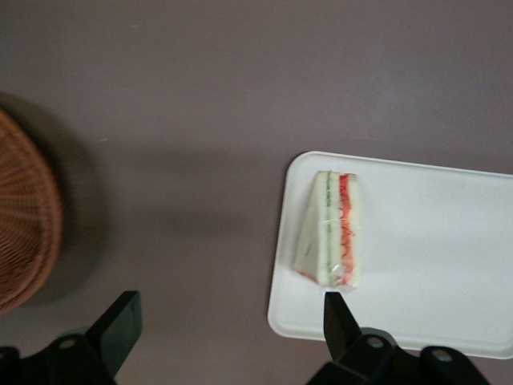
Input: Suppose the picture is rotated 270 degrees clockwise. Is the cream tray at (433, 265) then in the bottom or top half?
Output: top
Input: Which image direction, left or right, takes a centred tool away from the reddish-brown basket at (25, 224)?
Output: right
